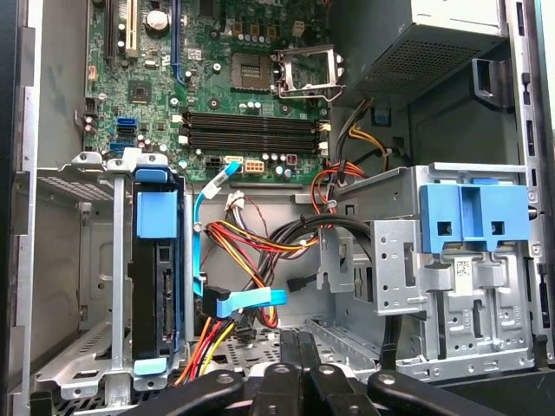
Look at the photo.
the surface at 116,46 depth from viewpoint:
0.327m
the surface at 529,360 vs the surface at 179,403 closest:
the surface at 179,403
the surface at 181,169 distance from the surface at 134,16:
0.152m
camera-nearest of the surface at 352,381 and the surface at 134,16:
the surface at 352,381
more distant of the surface at 471,353 / the surface at 181,169:
the surface at 181,169
